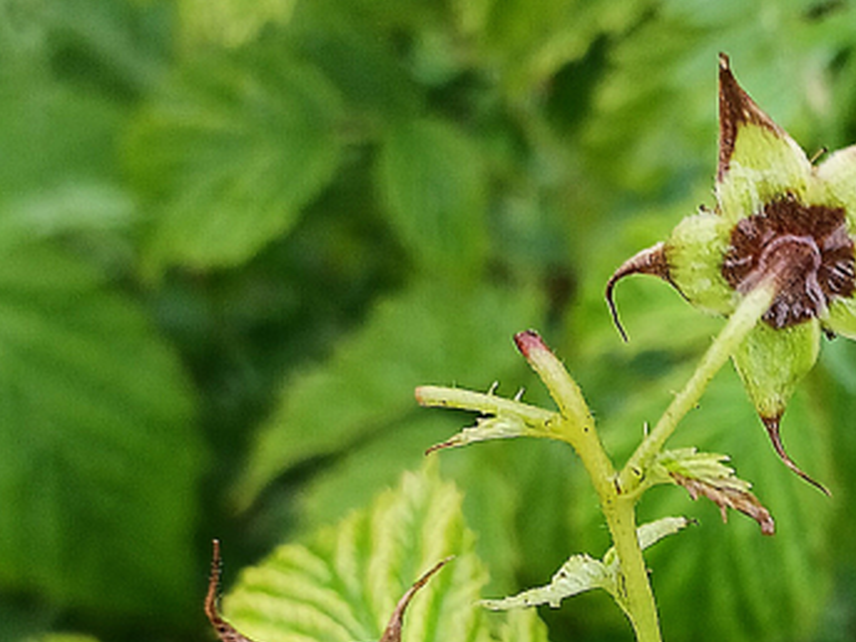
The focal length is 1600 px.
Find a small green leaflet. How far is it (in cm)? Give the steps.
Pixel: (588, 571)
Edges: (483, 605), (688, 521)
Size in pixels = √((688 − 483)² + (605 − 521)²) = 222 px
Actual size ≈ 1.2 cm
Depth = focal length × actual size ÷ size in pixels = 1600 × 1.2 ÷ 222 = 8.6 cm
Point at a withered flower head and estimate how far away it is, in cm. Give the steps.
Pixel: (800, 250)
Edges: (725, 60), (800, 474)
Size in pixels = √((800 − 725)² + (474 − 60)²) = 421 px
Actual size ≈ 2.5 cm
Depth = focal length × actual size ÷ size in pixels = 1600 × 2.5 ÷ 421 = 9.5 cm
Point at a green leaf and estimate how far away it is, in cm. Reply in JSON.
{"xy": [436, 620], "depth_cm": 11.6}
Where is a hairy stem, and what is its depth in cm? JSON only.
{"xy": [610, 508], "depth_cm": 8.7}
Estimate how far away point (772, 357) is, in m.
0.094
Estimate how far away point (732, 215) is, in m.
0.094
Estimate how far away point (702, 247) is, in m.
0.093
